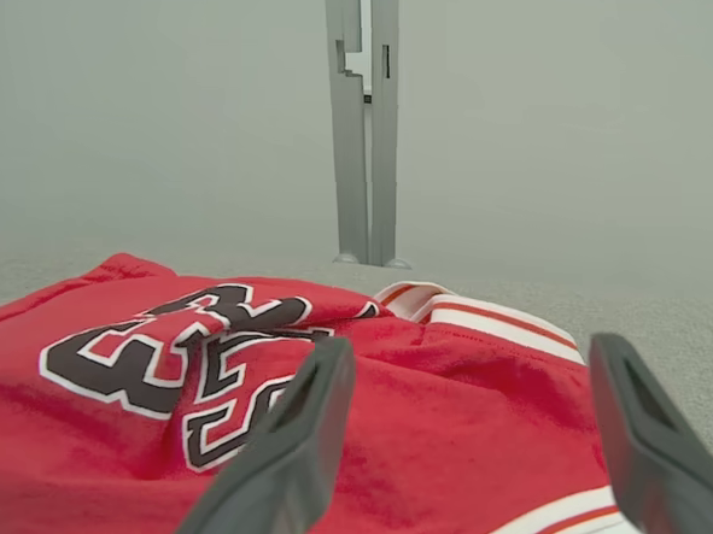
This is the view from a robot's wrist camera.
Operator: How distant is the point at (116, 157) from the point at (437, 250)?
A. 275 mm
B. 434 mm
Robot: B
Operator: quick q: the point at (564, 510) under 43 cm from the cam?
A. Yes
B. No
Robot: A
